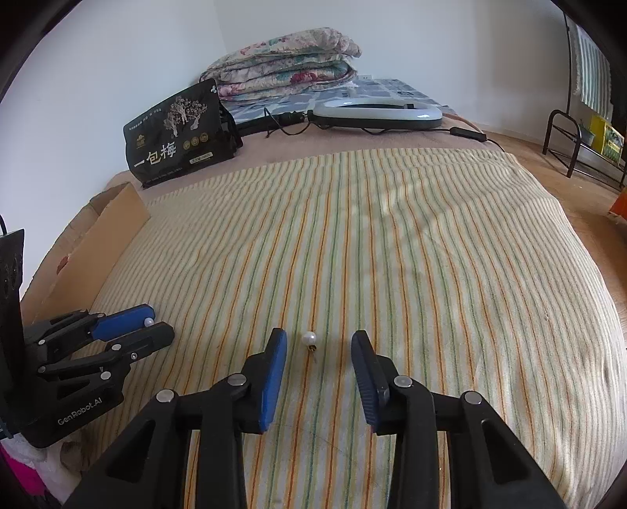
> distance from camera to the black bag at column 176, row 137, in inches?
That's 13.0 inches.
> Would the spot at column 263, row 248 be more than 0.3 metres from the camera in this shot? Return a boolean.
false
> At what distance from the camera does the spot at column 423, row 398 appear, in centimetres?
Close to 6.1 centimetres.
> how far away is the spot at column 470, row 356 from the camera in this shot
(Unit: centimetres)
That's 10.8 centimetres.
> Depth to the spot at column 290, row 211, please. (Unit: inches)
The spot at column 290, row 211 sits about 8.3 inches away.
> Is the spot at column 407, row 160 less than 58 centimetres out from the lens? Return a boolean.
true
